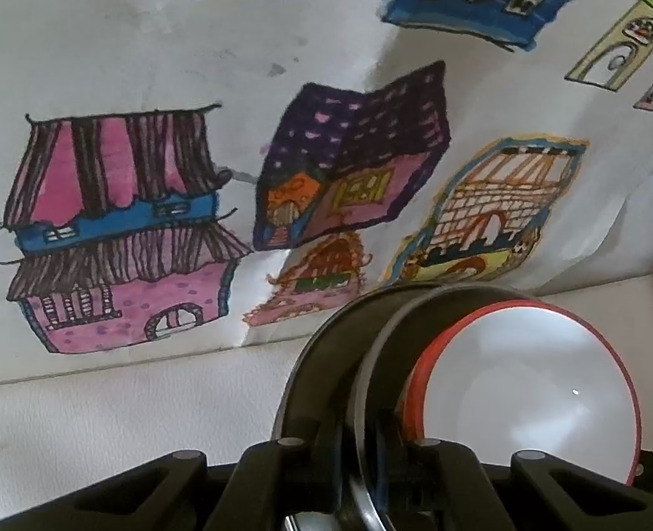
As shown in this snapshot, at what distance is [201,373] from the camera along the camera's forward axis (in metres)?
0.190

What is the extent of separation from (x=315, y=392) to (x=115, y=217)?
8.7cm

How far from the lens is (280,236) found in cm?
15.0

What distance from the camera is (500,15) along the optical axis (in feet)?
0.345

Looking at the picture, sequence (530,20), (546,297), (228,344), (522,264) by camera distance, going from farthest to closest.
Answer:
(546,297)
(522,264)
(228,344)
(530,20)

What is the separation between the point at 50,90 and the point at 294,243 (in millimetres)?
92

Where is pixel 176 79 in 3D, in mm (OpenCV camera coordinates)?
(-32, -39, 93)

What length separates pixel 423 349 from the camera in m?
0.154

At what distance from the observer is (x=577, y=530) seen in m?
0.057

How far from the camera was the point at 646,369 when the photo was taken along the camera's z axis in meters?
0.278

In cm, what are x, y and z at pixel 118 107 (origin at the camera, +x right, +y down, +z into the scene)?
(-4.5, -3.4, 9.3)

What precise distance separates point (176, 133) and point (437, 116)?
0.239ft

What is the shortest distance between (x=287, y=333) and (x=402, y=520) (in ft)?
0.340

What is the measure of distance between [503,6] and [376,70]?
3.7 cm

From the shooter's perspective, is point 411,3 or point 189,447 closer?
point 411,3

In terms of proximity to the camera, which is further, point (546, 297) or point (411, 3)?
point (546, 297)

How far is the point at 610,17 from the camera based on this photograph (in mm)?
112

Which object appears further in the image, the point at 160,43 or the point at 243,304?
the point at 243,304

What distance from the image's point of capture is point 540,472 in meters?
0.080

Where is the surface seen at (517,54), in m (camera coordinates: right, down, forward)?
(0.053, -0.061, 0.119)

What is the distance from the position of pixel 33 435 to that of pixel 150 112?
0.133 m

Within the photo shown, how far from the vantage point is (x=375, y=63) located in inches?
4.18

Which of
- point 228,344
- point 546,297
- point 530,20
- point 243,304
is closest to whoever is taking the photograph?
point 530,20
